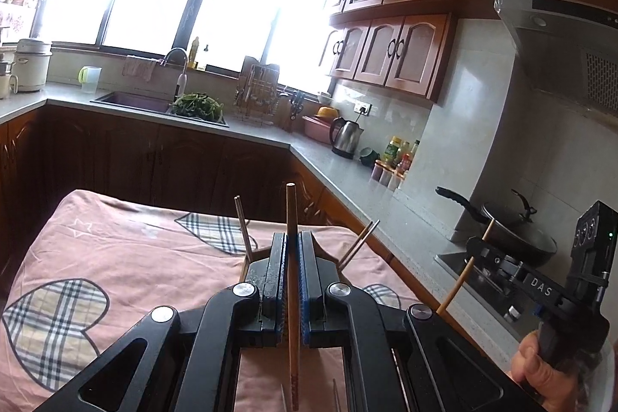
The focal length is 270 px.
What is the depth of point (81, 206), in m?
0.455
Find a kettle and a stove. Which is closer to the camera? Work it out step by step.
Kettle: pixel (346, 140), depth: about 160.8 cm
Stove: pixel (491, 293), depth: about 51.0 cm
Comparison: 51.0 < 160.8
Answer: stove
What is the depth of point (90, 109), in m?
1.031
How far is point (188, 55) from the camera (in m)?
1.582
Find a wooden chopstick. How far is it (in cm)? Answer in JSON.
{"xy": [469, 264], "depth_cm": 19.4}
